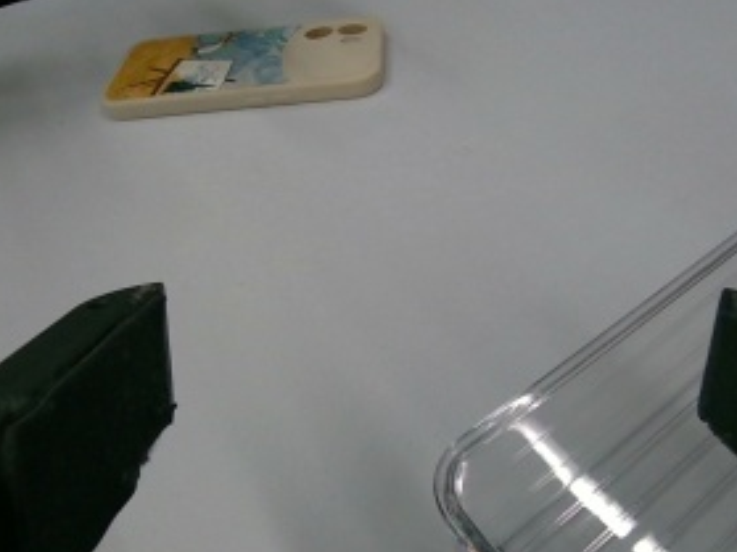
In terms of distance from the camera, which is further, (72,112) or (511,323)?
(72,112)

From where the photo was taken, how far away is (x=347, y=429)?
192mm

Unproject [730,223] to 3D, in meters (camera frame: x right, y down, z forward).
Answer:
(0.143, -0.021, 0.222)

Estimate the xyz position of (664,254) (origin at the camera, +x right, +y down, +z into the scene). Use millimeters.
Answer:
(114, -8, 218)

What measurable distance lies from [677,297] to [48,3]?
530 millimetres

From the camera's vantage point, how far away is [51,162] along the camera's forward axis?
0.323 meters

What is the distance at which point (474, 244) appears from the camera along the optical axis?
0.236 meters

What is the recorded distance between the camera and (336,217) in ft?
0.847

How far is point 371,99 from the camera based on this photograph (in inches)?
12.41

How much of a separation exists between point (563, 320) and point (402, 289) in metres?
0.061

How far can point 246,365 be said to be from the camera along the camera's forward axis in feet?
0.702

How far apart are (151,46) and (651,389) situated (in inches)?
14.02

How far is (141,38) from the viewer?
0.410 m

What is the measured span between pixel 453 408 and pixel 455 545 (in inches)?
1.67

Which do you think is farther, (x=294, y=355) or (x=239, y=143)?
(x=239, y=143)

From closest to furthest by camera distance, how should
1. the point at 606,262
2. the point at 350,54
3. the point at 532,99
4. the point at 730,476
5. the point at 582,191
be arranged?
1. the point at 730,476
2. the point at 606,262
3. the point at 582,191
4. the point at 532,99
5. the point at 350,54

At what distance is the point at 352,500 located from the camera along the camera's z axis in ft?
0.579

